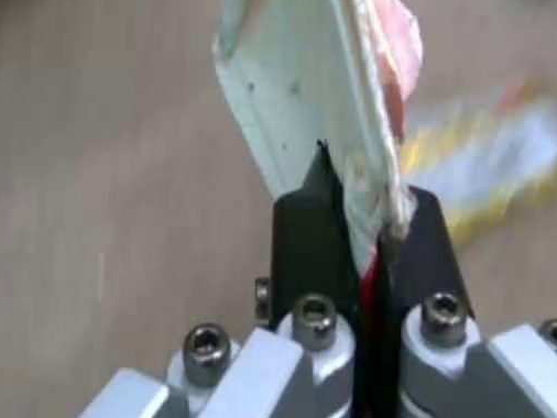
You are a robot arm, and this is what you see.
From where the camera sits, does the long gold-green snack wrapper near (489, 155) lie nearer than the red-and-white crumpled wrapper near (307, 51)? Reply YES or NO. NO.
Distance between the surface at (250, 184) and the red-and-white crumpled wrapper near (307, 51) please
Use cm. No need to be exact. Number only. 22
hey which is further back, the surface at (138, 237) or the surface at (353, 248) surface at (138, 237)
For this image, determine the depth of the surface at (166, 48). Use cm. No need to be exact. Number only. 39
Estimate depth: the surface at (494, 259). Use cm. No need to be exact. Number only. 34
Say the depth of the surface at (51, 118). Use cm. No need to be exact. Number only. 35
Tell me if the surface at (46, 156) is beyond 10cm from the camera. Reply YES or NO. YES.
Is distance camera to the surface at (250, 184) smaller than 22cm? Reply YES or NO. NO.
